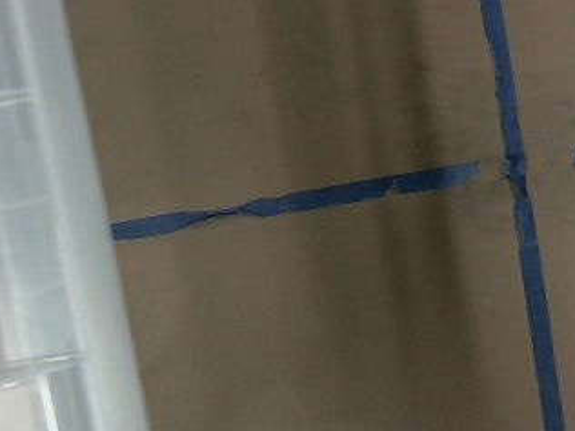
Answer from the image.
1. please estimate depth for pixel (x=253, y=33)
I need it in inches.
16.1 in
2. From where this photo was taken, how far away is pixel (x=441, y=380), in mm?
429 mm
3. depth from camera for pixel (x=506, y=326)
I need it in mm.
424 mm
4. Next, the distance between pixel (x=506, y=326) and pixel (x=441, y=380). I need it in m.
0.042 m
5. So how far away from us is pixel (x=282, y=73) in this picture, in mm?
410 mm
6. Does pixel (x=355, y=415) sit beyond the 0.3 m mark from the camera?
yes
